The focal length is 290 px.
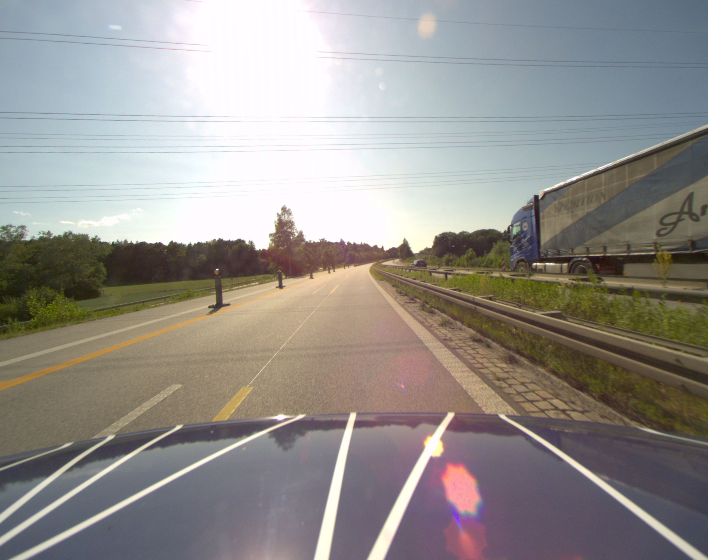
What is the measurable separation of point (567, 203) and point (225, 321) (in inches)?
507

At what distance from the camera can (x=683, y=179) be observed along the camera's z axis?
6912 mm

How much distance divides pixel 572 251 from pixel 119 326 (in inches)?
610

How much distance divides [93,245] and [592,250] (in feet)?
317

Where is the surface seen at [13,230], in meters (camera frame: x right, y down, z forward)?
(-89.92, -13.21, 75.67)

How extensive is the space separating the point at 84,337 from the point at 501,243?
163ft

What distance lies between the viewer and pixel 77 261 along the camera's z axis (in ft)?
235

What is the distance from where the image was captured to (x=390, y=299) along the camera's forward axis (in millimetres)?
12945

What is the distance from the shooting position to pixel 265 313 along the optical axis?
10443 mm

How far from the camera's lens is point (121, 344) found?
663 centimetres

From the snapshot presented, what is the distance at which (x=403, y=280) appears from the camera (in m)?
14.8

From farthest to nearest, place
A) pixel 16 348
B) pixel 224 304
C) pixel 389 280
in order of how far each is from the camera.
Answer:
pixel 389 280 > pixel 224 304 > pixel 16 348

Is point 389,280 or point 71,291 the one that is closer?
point 389,280

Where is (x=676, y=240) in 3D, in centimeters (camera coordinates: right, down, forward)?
(795, -98, 713)

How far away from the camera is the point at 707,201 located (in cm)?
645

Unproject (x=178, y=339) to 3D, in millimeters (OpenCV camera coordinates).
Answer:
(-4196, 1403, 6957)

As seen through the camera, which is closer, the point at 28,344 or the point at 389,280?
the point at 28,344

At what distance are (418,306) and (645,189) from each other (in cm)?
726

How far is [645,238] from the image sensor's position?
785cm

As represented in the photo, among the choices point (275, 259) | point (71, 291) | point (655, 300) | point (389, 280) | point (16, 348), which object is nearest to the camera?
point (655, 300)

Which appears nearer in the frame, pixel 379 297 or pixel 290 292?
pixel 379 297

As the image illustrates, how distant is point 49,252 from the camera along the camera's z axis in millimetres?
66129

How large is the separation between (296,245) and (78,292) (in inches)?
2457
